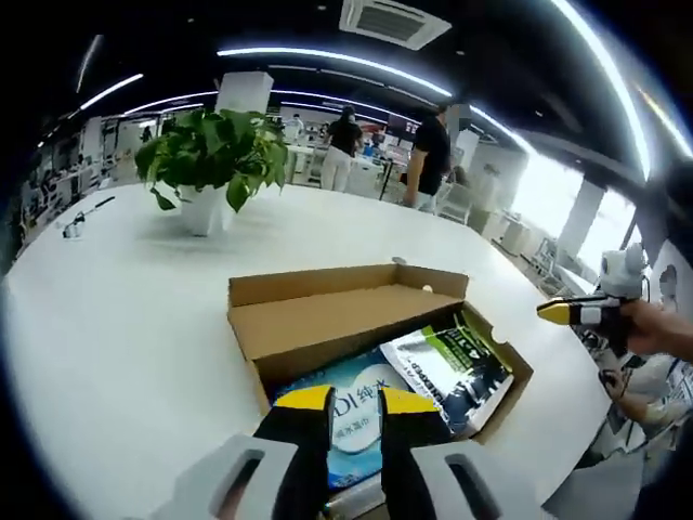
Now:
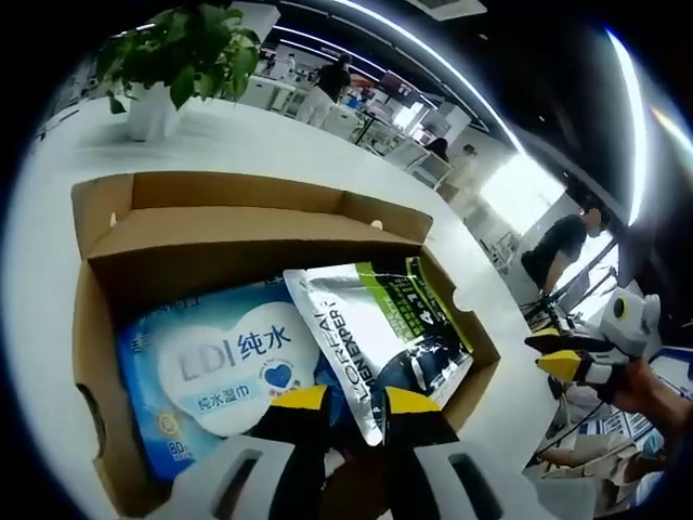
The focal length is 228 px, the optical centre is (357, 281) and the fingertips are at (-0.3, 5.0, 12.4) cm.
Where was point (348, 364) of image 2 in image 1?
[427, 394]
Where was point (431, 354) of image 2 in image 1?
[480, 379]
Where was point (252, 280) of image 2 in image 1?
[357, 353]
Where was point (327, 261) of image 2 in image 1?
[403, 332]
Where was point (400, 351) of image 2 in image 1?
[458, 381]
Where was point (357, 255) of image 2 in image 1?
[421, 322]
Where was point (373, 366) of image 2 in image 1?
[442, 393]
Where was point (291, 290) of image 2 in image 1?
[387, 357]
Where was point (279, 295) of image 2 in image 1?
[377, 360]
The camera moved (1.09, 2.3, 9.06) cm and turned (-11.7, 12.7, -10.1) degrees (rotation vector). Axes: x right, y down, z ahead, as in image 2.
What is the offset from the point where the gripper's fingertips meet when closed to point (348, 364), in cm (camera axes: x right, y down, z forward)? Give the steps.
Match in image 1: (427, 394)
Lens distortion: too large to triangulate
Depth by eye ≈ 12.7 cm
Right of the camera ≈ -0.5 cm
Down from the camera ≈ 4.8 cm
Offset = (right, down, depth) - fingertips = (-0.5, 4.8, 12.7) - (-0.3, 5.0, 12.4) = (-0.2, -0.2, 0.3) cm
Between the fingers? yes
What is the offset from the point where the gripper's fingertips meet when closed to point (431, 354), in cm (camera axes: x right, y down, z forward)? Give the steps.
Match in image 1: (480, 379)
Lens distortion: too large to triangulate
Depth by eye ≈ 16.7 cm
Right of the camera ≈ 5.9 cm
Down from the camera ≈ 5.8 cm
Offset = (right, down, depth) - fingertips = (5.9, 5.8, 16.7) - (-0.3, 5.0, 12.4) = (6.2, 0.8, 4.3) cm
Between the fingers? no
